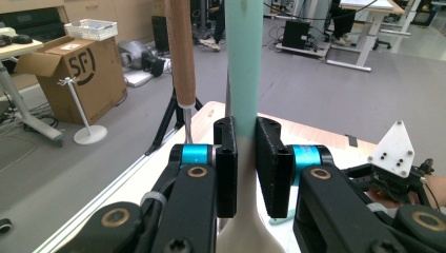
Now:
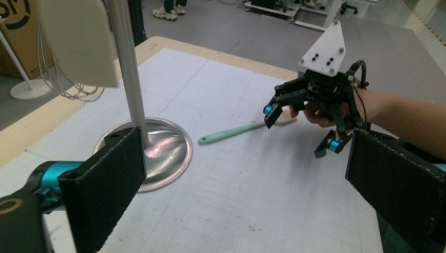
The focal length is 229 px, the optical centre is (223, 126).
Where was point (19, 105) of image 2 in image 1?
[80, 150]
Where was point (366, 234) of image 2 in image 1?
out of view
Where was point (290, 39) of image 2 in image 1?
[323, 79]
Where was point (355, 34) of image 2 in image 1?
[390, 70]
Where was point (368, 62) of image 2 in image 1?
[409, 100]
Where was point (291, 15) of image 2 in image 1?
[323, 54]
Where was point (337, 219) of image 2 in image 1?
out of view
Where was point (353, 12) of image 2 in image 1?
[387, 47]
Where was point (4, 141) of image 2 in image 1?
hidden
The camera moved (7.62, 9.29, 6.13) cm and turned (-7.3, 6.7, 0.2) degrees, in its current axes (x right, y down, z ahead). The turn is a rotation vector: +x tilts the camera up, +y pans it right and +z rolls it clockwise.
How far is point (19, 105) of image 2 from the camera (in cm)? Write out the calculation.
Same point in image 1: (80, 150)
Lens distortion: small
With the camera's turn undone = (80, 150) rotated by (7.3, -6.7, -0.2) degrees = (41, 122)
Disparity in x = 41 - 19 = 22 px
Pixels from centre = 41 - 223 = -182 px
Depth = (focal length · move right - pixels from centre · move ahead) / disparity = (229 · 7.62 - (-182) · 6.13) / 22 = (1744.98 - (-1115.66)) / 22 = 2860.64 / 22 = 130.0 cm
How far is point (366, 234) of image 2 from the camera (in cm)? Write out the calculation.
Same point in image 1: out of view, so can't triangulate
Depth by eye ≈ 30.1 cm
